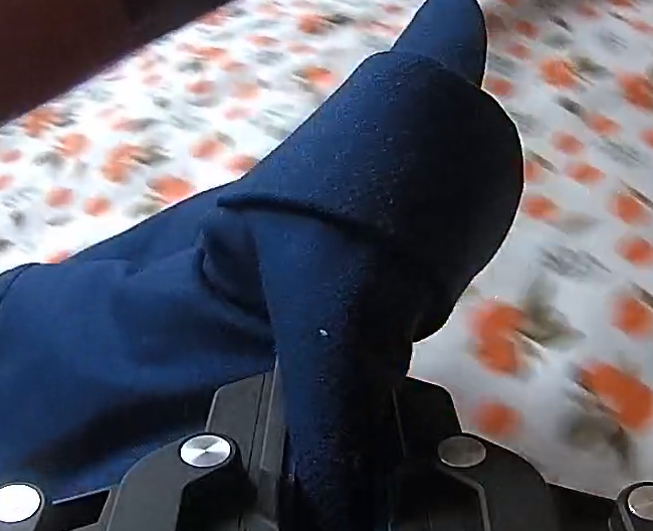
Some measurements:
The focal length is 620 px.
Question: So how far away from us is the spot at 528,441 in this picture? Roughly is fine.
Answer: 10 in

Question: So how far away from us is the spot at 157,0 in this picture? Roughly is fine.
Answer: 46 in

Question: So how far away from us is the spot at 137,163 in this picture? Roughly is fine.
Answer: 18 in

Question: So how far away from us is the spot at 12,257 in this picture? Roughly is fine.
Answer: 16 in

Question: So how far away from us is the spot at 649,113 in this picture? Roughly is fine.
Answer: 16 in

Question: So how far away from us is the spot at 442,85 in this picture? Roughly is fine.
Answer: 4 in

